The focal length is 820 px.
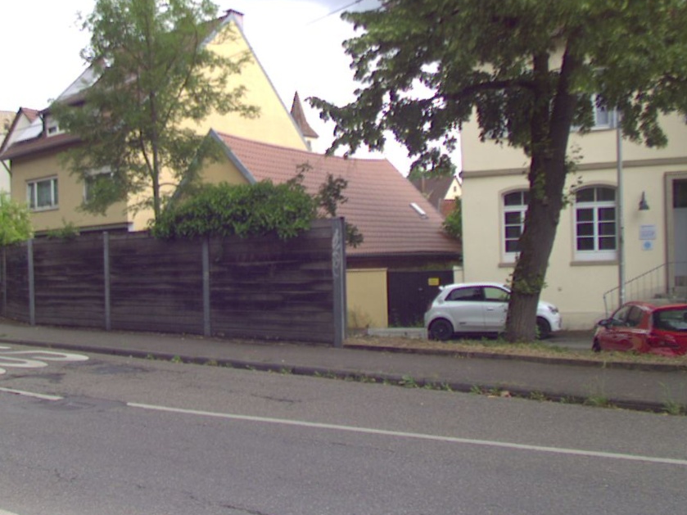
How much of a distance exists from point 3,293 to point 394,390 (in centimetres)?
1516

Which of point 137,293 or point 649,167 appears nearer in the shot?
point 137,293

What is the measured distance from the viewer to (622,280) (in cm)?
2245

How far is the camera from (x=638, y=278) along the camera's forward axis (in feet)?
81.8

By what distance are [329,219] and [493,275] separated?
10.5 m

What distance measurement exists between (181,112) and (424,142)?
522 centimetres

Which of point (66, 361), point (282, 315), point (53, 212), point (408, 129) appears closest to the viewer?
point (66, 361)

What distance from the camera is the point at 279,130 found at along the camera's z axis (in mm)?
40210

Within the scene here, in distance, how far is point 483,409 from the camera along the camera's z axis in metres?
8.77

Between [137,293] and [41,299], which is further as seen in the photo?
[41,299]

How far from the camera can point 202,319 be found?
1528 cm

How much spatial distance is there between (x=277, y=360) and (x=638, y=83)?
818 cm

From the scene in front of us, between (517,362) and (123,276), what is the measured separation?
340 inches

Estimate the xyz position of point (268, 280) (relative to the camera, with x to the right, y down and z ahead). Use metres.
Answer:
(-1.32, 0.39, 14.24)

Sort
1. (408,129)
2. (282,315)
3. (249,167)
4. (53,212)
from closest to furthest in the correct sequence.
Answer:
(282,315)
(408,129)
(249,167)
(53,212)

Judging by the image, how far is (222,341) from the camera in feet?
48.7

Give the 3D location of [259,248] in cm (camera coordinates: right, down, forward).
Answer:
(-151, -16, 1441)

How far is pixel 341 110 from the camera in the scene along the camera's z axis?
50.7ft

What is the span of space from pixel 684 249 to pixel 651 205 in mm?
1782

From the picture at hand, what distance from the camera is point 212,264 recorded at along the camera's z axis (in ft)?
49.7

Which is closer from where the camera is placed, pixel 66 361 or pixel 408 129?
pixel 66 361

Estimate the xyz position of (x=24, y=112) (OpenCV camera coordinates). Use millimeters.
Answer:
(-19439, -8689, 47734)

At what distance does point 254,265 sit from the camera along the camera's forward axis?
1445cm
